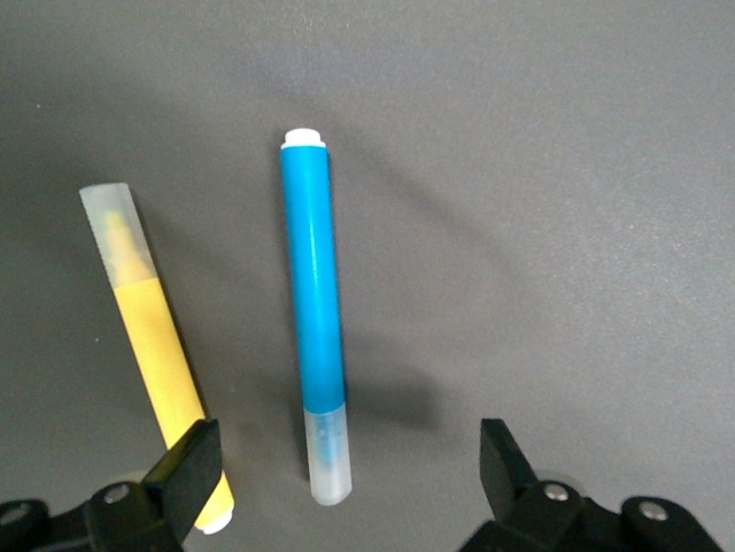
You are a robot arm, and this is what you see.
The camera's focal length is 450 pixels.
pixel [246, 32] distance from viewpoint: 15.2 cm
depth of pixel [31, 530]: 9.5 cm
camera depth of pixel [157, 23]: 15.2 cm
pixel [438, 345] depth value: 16.6 cm
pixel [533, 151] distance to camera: 15.6 cm
